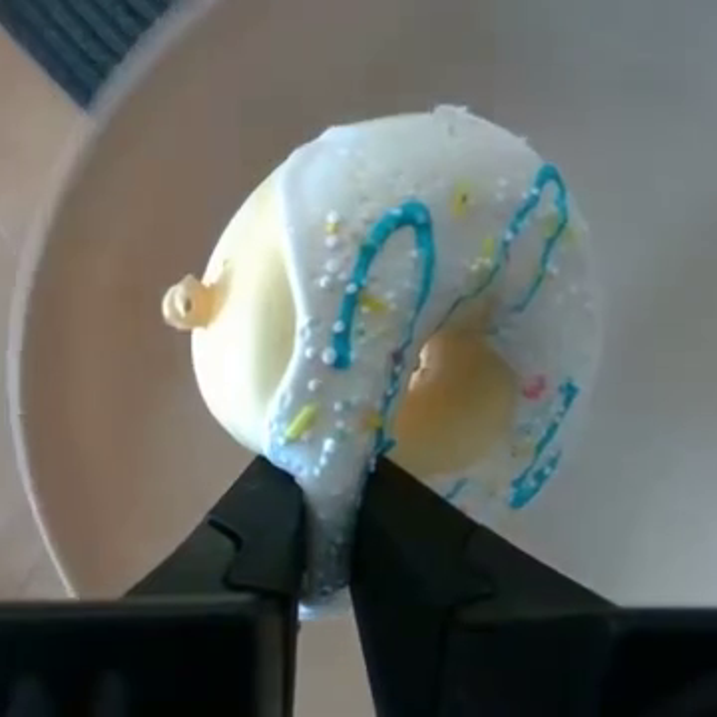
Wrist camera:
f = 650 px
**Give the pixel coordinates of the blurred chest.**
This photo doesn't show any blurred chest.

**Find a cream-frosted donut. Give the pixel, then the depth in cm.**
<409, 359>, 9.1 centimetres

